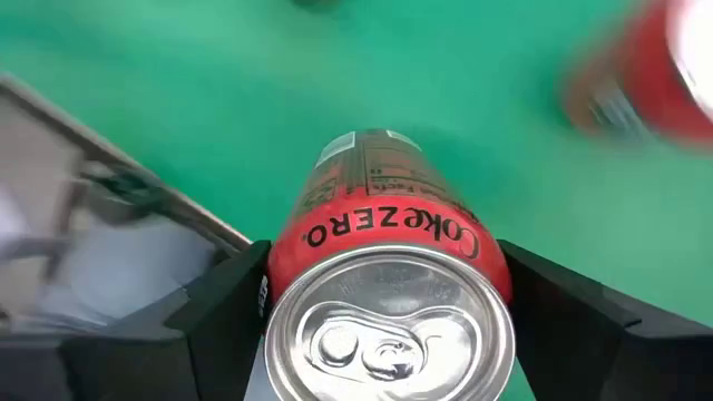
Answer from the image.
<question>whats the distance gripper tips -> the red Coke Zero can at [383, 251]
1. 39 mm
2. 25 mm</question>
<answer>1. 39 mm</answer>
